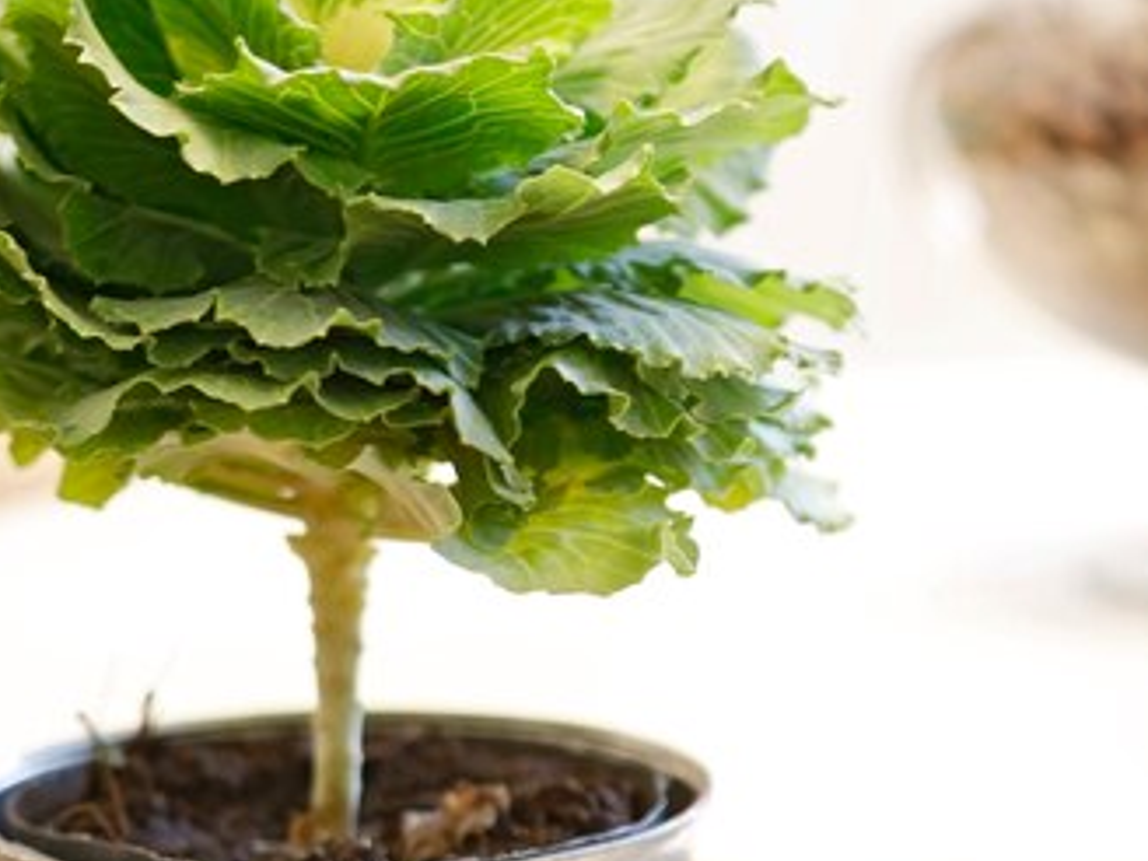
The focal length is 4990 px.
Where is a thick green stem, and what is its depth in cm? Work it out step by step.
Location: (334, 666)
Edges: (334, 838), (337, 505)
Apparent size = √((337 - 334)² + (838 - 505)²) = 333 px
Actual size ≈ 6.4 cm
Distance from the camera = focal length · actual size / apparent size = 4990 · 6.4 / 333 = 95.9 cm
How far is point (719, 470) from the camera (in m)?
0.904
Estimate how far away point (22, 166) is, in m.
0.909
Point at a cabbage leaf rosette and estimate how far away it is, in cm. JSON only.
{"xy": [355, 232], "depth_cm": 88.8}
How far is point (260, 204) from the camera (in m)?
0.906
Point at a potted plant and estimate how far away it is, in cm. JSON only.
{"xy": [351, 372], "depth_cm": 87.6}
